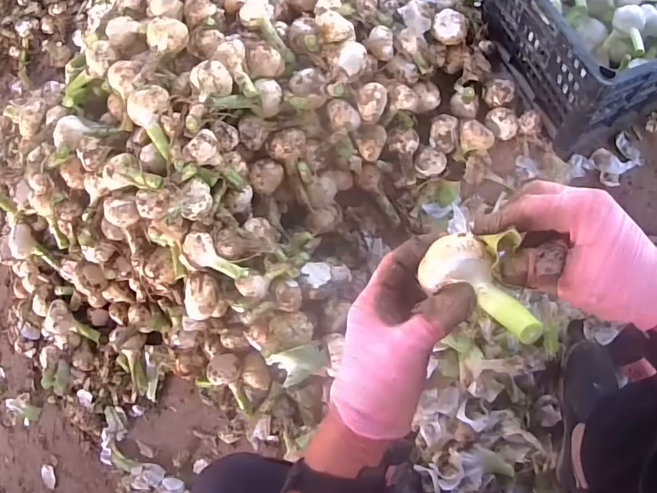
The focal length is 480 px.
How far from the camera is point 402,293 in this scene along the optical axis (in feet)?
1.10

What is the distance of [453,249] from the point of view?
302 millimetres

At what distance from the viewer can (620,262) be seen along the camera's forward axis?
247 millimetres

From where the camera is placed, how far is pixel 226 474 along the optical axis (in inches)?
14.36

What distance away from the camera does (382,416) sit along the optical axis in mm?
291

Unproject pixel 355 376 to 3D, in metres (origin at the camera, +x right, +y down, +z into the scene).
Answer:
(0.016, 0.083, 0.297)

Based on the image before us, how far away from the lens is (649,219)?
68.0 centimetres

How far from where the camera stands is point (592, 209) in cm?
25.5

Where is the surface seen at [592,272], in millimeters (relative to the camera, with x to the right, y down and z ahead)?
(157, 19, 256)

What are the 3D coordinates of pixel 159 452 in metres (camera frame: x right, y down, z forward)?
(-0.289, 0.361, 0.737)

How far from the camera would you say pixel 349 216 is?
750 mm

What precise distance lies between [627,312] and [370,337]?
164 mm

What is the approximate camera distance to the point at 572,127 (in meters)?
0.63

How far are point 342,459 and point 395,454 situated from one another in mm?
70
